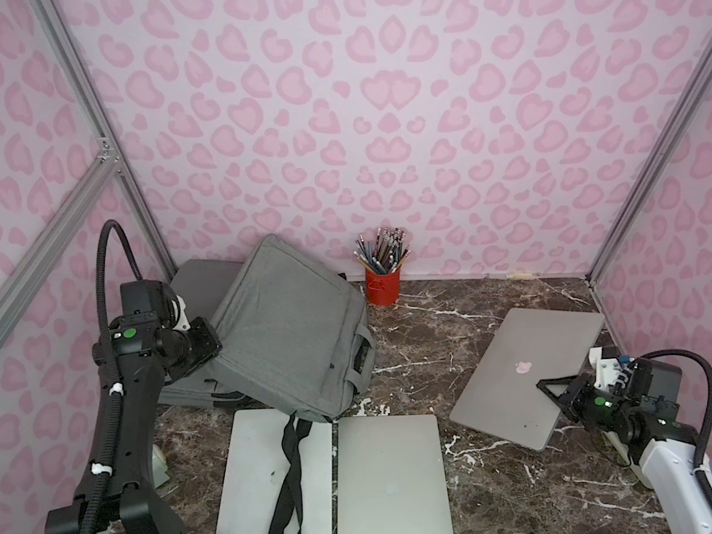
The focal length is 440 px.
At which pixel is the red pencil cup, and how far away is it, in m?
(382, 288), 1.122 m
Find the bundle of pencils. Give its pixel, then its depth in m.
(383, 256), 1.113 m
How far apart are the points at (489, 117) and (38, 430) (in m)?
1.062
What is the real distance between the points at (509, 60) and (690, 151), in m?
0.432
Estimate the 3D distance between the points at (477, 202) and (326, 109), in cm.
42.6
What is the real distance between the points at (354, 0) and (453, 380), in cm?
78.7
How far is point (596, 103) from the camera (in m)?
0.908
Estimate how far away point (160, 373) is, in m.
0.549
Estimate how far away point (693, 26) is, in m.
0.799
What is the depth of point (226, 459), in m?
0.894
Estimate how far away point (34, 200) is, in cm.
76.0
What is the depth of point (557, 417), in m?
0.767
